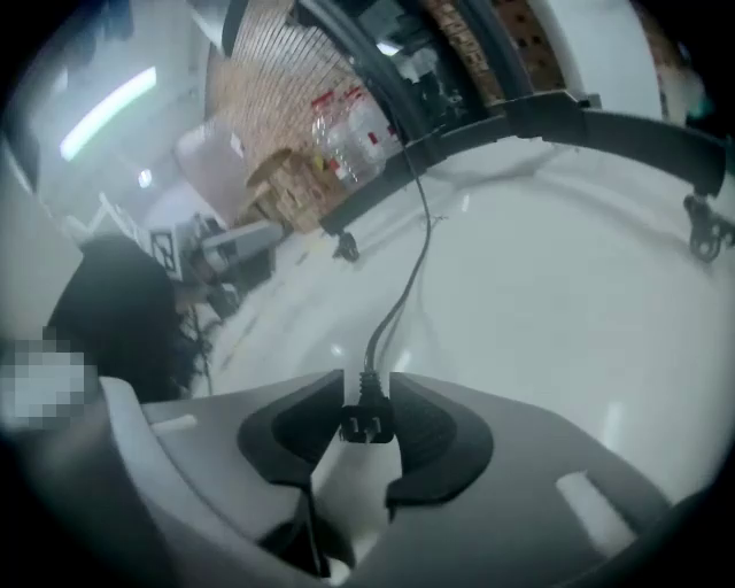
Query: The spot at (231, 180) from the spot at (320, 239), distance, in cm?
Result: about 320.9 cm
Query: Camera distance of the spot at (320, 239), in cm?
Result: about 75.7 cm
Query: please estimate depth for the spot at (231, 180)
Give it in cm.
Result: about 230.7 cm
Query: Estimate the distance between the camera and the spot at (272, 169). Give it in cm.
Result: about 143.9 cm
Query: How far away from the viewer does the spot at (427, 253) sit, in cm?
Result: about 24.9 cm
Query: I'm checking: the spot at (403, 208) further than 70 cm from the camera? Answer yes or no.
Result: no
